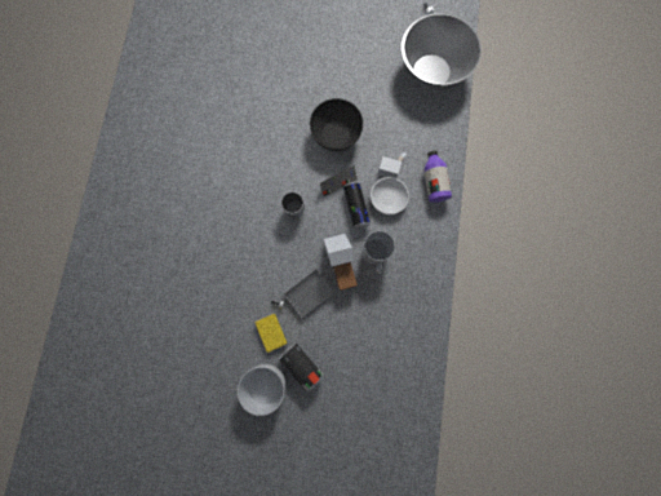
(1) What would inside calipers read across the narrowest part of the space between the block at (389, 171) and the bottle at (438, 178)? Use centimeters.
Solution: 7.1
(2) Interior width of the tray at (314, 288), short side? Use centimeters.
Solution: 8.4
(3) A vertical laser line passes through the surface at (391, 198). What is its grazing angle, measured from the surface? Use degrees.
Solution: 88
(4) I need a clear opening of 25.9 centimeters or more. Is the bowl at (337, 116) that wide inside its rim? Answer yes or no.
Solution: No.
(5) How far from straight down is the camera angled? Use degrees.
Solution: 10
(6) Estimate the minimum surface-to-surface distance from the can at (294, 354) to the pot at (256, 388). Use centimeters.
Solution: 1.8
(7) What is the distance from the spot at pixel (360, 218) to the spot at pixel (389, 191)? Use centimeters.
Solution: 14.3
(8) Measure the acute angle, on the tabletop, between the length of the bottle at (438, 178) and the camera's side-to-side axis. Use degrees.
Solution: 83
